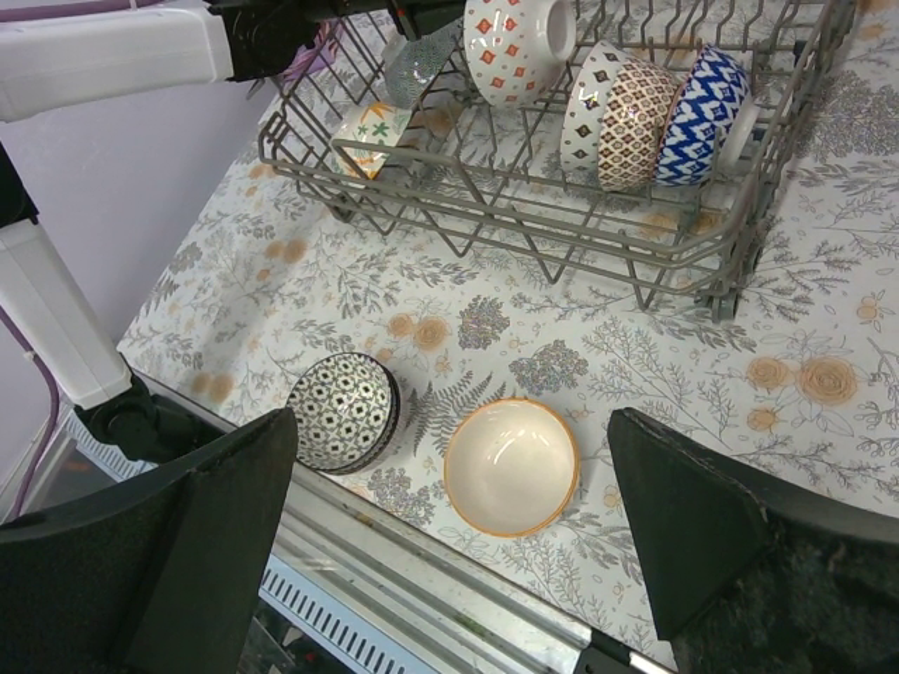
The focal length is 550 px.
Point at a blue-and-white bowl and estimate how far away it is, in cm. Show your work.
Pixel: (712, 94)
Edge pixels: (673, 109), (727, 136)
Apparent span = √((727 - 673)² + (136 - 109)²) = 60 px
Actual span ≈ 4.7 cm
Depth = focal length × actual span / apparent span = 550 × 4.7 / 60 = 43.1 cm
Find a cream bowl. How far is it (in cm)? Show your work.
Pixel: (513, 462)
Edge pixels: (512, 399), (512, 537)
Apparent span = 537 - 399 = 138 px
Actual span ≈ 11.0 cm
Depth = focal length × actual span / apparent span = 550 × 11.0 / 138 = 43.8 cm
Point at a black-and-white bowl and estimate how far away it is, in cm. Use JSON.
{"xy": [344, 400], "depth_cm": 51.7}
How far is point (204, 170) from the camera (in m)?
0.91
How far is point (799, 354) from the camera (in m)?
0.43
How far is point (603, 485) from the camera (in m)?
0.46
